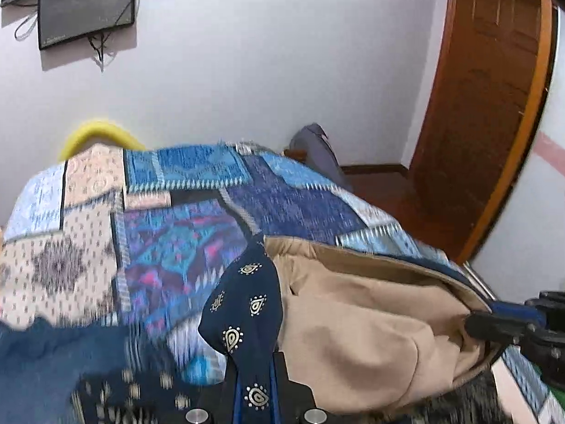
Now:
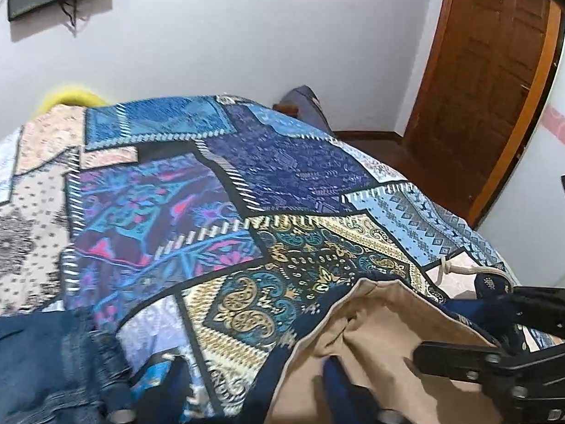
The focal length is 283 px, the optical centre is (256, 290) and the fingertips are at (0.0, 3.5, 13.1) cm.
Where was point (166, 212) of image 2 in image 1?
[201, 253]
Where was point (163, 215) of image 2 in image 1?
[199, 256]
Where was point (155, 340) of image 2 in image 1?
[197, 346]
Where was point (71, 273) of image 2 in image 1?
[124, 297]
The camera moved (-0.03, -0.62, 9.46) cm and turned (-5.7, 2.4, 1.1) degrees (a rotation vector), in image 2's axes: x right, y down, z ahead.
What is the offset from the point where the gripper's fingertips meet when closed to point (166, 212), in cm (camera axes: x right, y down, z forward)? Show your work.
Same point in image 1: (201, 253)
Lens distortion: too large to triangulate
Depth ≈ 25.9 cm
Right of the camera ≈ -8.8 cm
Down from the camera ≈ -7.6 cm
Offset = (right, down, depth) - fingertips = (-8.8, -7.6, 25.9) - (0.0, 3.5, 13.1) = (-8.8, -11.1, 12.8) cm
Between the fingers? no
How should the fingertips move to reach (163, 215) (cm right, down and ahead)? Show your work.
Same point in image 1: (199, 256)
Lens distortion: too large to triangulate
Depth ≈ 25.8 cm
Right of the camera ≈ -9.0 cm
Down from the camera ≈ -7.3 cm
Offset = (right, down, depth) - fingertips = (-9.0, -7.3, 25.8) - (0.0, 3.5, 13.1) = (-9.0, -10.8, 12.7) cm
Between the fingers? no
